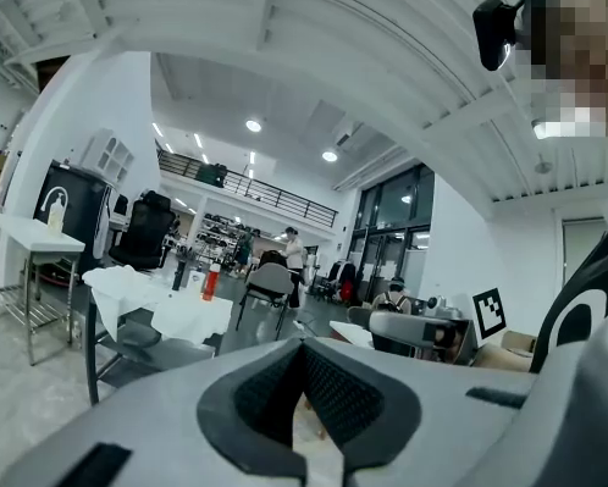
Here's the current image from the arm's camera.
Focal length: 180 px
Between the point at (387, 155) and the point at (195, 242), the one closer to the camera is the point at (387, 155).
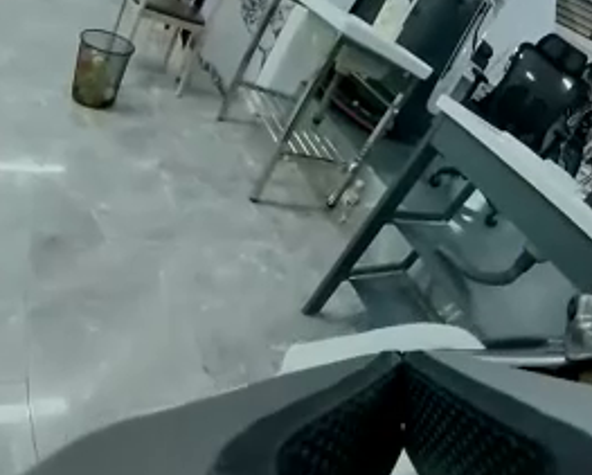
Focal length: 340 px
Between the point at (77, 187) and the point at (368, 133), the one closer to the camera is the point at (77, 187).
